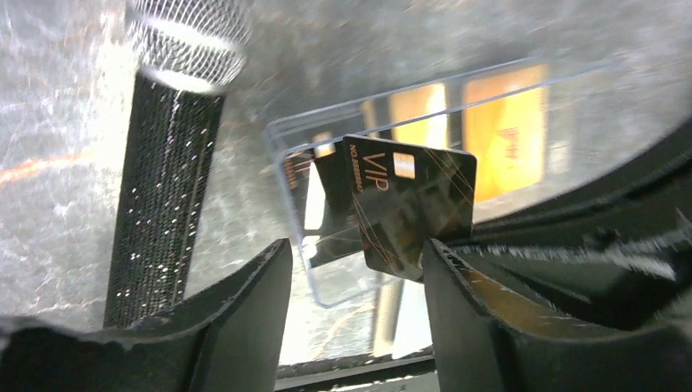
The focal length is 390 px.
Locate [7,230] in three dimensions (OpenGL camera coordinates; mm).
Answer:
(-176, -18, -207)

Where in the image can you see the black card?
(411, 200)

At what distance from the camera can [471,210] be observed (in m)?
0.151

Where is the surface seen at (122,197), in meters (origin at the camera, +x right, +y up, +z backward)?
(-0.106, -0.001, -0.188)

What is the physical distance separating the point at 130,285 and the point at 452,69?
0.228 m

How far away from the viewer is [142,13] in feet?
0.504

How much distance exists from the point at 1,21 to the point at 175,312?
0.585ft

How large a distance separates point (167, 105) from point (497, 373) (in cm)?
16.3

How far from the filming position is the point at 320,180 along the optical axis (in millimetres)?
220

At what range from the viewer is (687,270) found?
0.332ft

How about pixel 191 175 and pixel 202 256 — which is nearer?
pixel 191 175

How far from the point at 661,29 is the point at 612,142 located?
3.66 inches

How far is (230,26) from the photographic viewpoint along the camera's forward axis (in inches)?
6.47

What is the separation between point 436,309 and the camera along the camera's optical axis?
122mm

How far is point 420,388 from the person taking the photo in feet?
1.216

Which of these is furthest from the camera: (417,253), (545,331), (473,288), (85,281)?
(85,281)

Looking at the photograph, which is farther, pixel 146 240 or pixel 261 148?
pixel 261 148

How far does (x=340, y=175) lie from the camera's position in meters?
0.221
